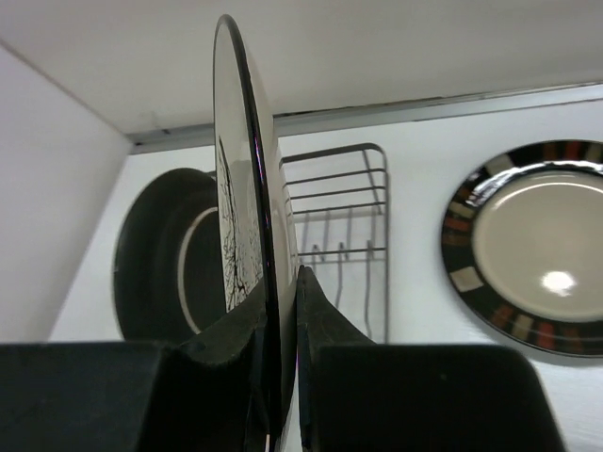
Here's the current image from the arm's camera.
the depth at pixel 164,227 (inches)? about 13 inches
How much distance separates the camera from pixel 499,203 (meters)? about 0.40 meters
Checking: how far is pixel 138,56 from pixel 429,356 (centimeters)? about 66 centimeters
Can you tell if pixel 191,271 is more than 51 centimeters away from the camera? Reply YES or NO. NO
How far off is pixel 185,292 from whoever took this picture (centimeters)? about 33 centimeters
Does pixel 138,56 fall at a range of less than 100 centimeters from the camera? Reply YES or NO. YES
